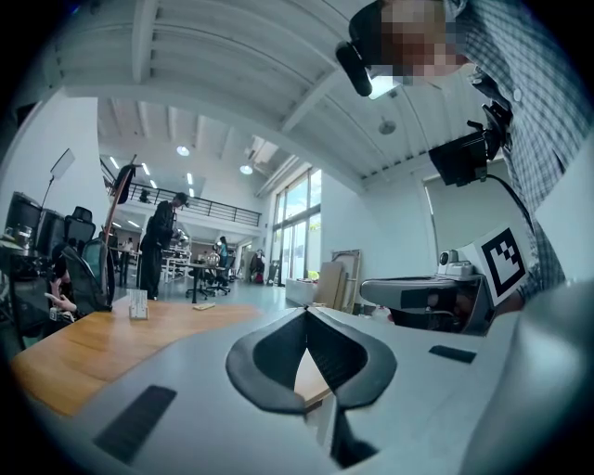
**Question:** I'm wondering how far the surface at (402, 166) is from the surface at (206, 224). Measure in metres.
**Answer:** 6.50 metres

**Question:** Tell me the distance between the camera and the surface at (386, 284). Measure in metres.
**Answer:** 0.14 metres

**Question:** The surface at (233, 159) and the surface at (402, 166): which of them is farther from the lens?
**Answer:** the surface at (233, 159)

**Question:** Which sits further from the lens, the surface at (363, 180) or the surface at (206, 224)?
**Answer:** the surface at (206, 224)

